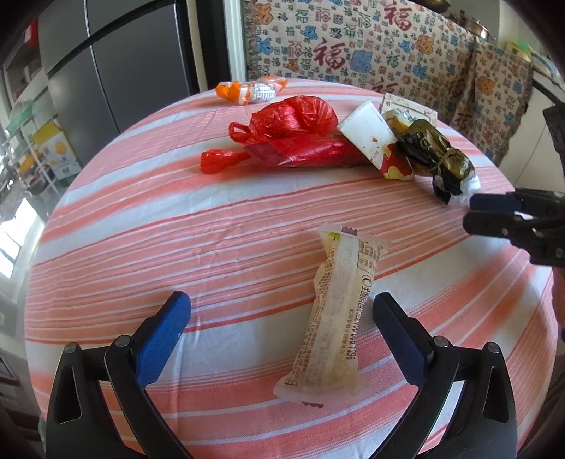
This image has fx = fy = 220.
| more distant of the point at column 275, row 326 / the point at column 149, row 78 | the point at column 149, row 78 |
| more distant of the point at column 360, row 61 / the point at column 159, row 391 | the point at column 360, row 61 |
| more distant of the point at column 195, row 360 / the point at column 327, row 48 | the point at column 327, row 48 |
